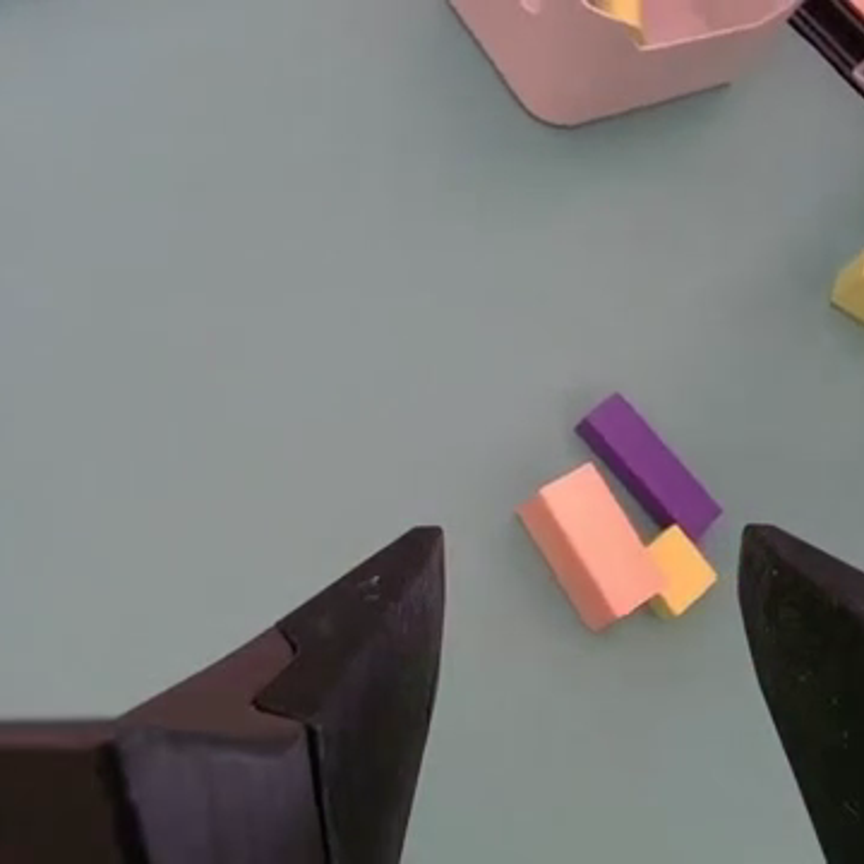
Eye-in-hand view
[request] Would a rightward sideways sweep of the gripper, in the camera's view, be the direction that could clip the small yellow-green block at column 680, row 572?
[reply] yes
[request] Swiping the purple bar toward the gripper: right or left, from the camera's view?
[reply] left
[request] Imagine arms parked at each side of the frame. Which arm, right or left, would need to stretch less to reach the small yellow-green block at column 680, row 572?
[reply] right
